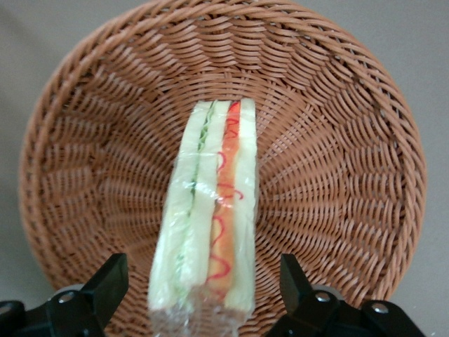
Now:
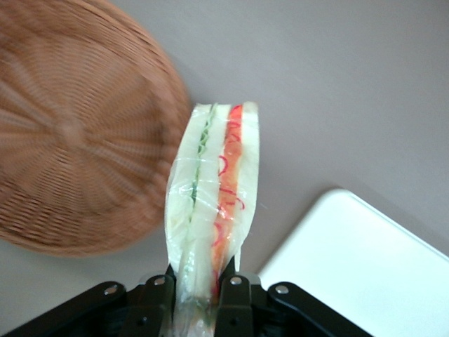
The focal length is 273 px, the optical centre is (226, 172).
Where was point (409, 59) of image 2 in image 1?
out of view
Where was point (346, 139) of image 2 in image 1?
out of view
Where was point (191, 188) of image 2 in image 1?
moved
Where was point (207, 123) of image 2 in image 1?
moved
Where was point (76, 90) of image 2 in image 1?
hidden
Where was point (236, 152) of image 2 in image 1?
moved
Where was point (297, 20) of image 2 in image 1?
out of view
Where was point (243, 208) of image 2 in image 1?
moved
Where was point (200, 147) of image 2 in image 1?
moved
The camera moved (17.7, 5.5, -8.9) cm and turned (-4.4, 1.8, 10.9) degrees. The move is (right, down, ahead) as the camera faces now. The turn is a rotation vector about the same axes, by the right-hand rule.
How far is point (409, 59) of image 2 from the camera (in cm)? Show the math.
Same point in image 1: out of view, so can't triangulate
Depth by eye ≈ 32.9 cm
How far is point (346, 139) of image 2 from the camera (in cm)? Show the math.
Same point in image 1: out of view, so can't triangulate
Depth by eye ≈ 35.7 cm
